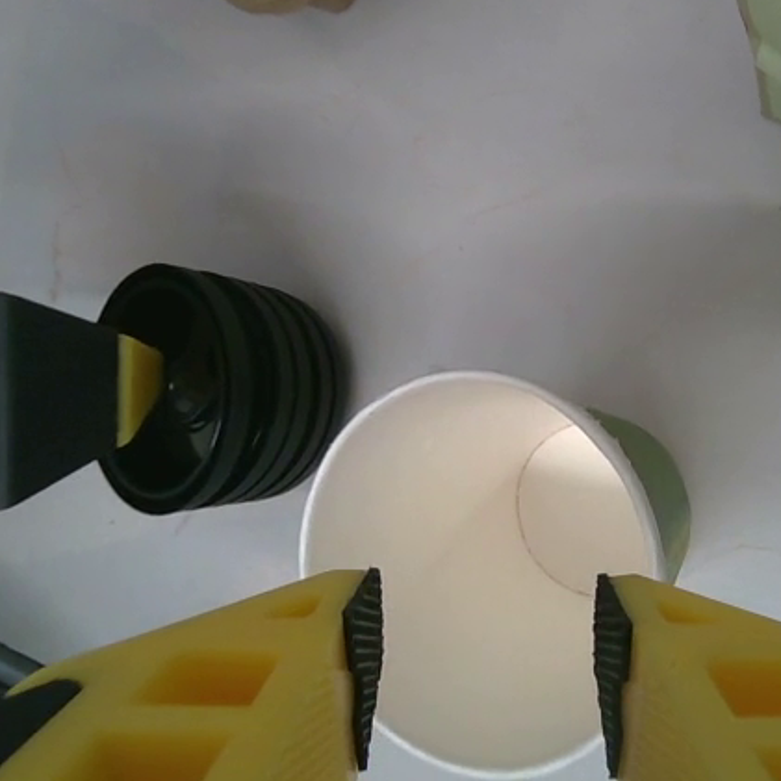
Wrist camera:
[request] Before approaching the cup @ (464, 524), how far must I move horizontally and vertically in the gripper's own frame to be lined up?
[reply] 0.7 cm to the left / 8.5 cm down
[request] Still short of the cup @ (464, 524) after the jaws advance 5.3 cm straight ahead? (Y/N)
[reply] Y
